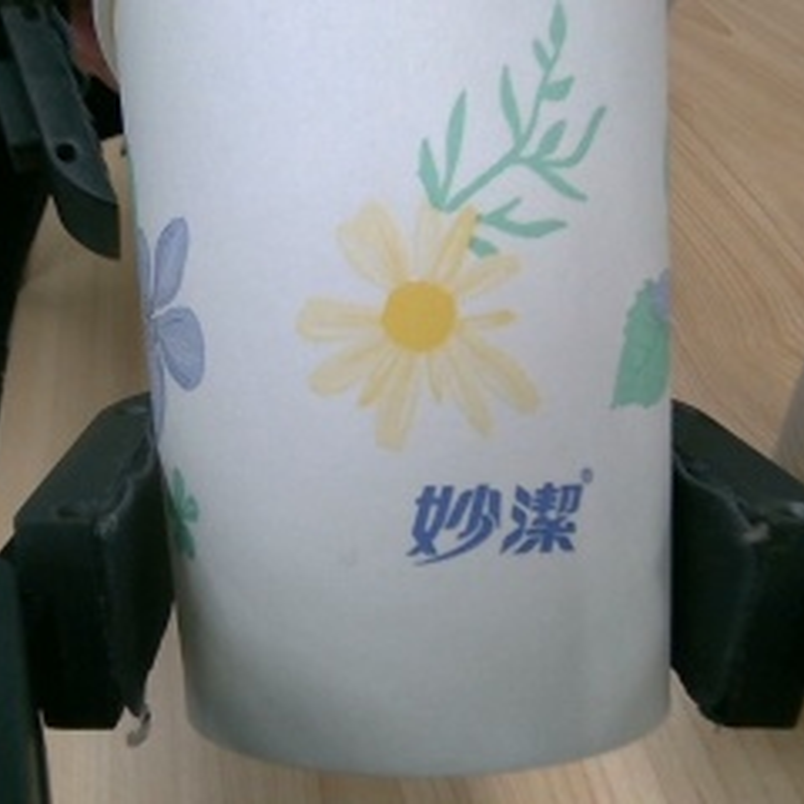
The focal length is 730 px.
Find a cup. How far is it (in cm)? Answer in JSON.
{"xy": [396, 155], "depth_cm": 5.9}
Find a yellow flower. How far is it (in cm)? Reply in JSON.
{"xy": [410, 343], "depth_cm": 6.3}
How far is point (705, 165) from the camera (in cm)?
31.9
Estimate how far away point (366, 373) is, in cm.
6.4
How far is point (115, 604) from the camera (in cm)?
6.9
